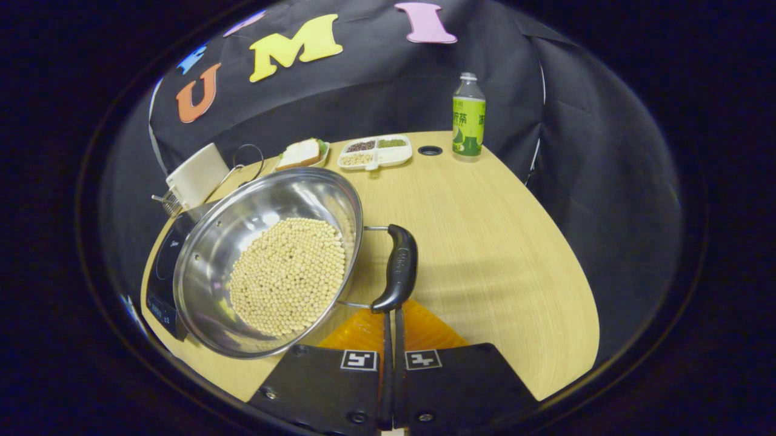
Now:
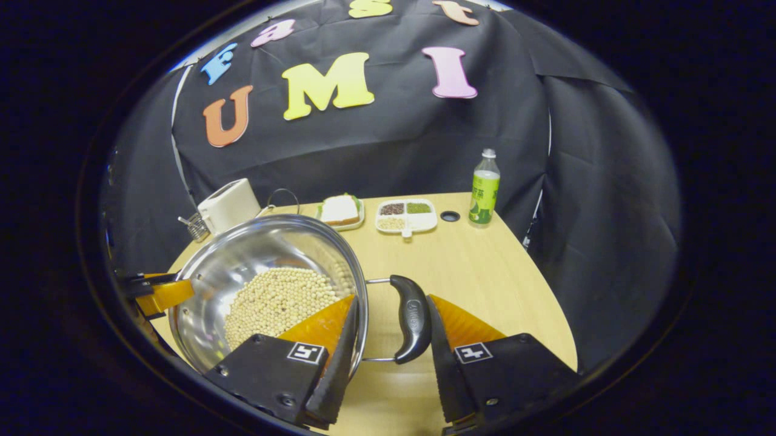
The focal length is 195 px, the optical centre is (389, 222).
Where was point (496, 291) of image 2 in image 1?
[495, 235]
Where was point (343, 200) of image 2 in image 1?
[306, 143]
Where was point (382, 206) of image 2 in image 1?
[350, 145]
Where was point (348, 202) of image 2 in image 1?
[311, 145]
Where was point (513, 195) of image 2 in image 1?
[507, 141]
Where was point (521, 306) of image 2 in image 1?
[532, 259]
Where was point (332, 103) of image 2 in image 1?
[298, 59]
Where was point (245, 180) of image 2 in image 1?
[211, 145]
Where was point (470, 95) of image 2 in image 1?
[450, 41]
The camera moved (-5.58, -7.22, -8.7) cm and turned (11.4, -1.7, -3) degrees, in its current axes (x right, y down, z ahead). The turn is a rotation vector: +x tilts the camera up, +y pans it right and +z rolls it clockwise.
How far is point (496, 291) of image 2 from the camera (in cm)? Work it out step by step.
Match in image 1: (495, 235)
Lens distortion: too large to triangulate
Estimated depth ~ 29.3 cm
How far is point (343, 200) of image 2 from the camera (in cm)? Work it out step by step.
Match in image 1: (306, 143)
Lens distortion: too large to triangulate
Estimated depth ~ 58.9 cm
